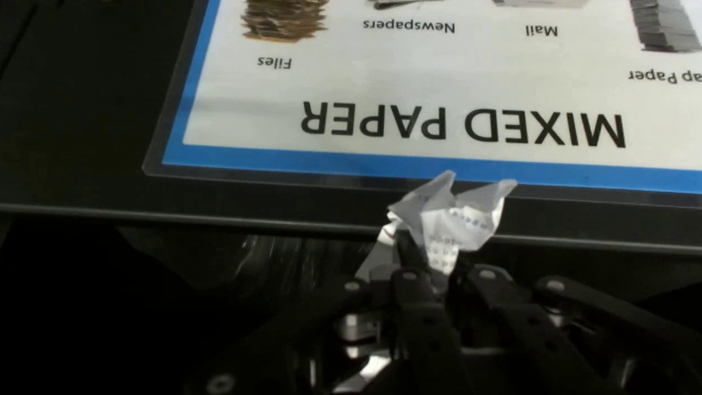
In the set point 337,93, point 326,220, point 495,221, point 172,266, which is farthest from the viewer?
point 172,266

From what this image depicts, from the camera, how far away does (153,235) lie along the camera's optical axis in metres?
0.283

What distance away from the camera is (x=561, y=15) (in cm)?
21.5

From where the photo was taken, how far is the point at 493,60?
204mm

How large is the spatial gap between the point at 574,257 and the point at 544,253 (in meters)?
0.014

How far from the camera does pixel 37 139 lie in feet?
0.629

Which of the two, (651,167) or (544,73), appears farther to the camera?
(544,73)

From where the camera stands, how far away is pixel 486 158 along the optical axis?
18.3 cm

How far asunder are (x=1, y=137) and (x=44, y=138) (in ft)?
0.069

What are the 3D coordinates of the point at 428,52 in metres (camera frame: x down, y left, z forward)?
(-0.073, -0.039, 0.207)

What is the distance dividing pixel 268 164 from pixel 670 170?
0.578ft

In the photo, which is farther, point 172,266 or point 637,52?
point 172,266

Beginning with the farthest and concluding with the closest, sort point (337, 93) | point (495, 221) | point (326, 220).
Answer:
point (337, 93) > point (326, 220) > point (495, 221)

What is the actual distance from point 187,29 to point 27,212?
0.383 ft

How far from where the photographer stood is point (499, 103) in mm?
194

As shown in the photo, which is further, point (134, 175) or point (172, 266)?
point (172, 266)

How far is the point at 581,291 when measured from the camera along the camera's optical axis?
0.113 meters

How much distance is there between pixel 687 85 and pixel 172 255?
0.341m

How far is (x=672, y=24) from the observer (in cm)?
21.1

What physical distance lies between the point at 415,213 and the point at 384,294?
0.045 meters

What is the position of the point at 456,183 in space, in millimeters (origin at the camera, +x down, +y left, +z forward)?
(-6, -46, 178)

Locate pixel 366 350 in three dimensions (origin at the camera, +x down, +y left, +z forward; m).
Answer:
(0.043, -0.004, 0.115)

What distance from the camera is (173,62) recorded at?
0.682 feet
